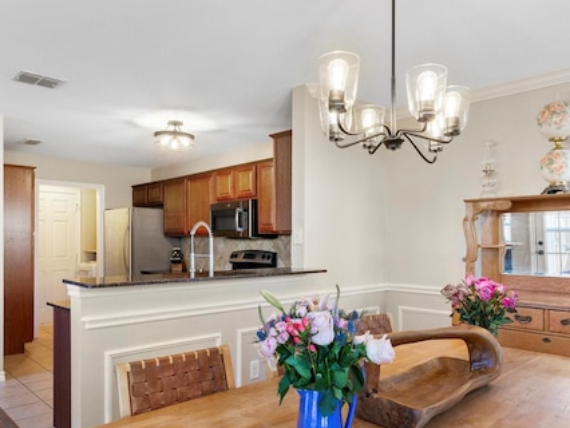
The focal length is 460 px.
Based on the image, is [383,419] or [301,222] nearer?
[383,419]

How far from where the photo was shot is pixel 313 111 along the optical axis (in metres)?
3.35

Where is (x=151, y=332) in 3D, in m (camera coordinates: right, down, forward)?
(-0.75, 0.67, 2.55)

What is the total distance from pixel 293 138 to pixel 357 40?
96 cm

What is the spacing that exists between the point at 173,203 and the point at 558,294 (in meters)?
4.50

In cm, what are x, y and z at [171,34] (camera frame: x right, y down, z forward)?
(-61, -97, 254)

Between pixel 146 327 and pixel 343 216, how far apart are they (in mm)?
1714

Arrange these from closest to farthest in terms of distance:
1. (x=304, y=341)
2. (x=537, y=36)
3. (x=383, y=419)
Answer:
(x=304, y=341), (x=383, y=419), (x=537, y=36)

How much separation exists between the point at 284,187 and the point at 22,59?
202cm

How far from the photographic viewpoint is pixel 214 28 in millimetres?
2481

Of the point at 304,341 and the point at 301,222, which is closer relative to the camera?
the point at 304,341

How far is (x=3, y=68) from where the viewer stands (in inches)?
117

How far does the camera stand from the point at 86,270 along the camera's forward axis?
680cm

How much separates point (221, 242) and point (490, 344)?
451 cm

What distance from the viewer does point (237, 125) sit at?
176 inches

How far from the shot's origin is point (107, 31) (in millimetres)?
2491

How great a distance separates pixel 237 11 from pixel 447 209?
219 cm

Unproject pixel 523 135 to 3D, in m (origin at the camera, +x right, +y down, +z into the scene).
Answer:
(1.64, -0.53, 3.24)

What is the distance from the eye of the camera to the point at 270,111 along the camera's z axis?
4009 mm

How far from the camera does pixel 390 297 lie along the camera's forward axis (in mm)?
3897

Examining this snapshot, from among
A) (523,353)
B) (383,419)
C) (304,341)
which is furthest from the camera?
(523,353)

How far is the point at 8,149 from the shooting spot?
5.34 m

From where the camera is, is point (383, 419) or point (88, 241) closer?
point (383, 419)
